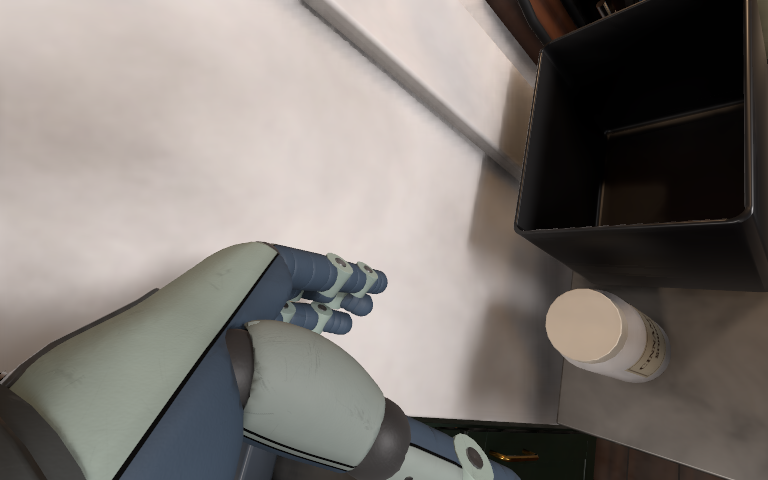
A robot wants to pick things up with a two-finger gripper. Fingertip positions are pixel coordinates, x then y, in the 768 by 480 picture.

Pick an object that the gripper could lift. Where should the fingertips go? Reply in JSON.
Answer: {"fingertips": [[587, 284], [613, 386]]}

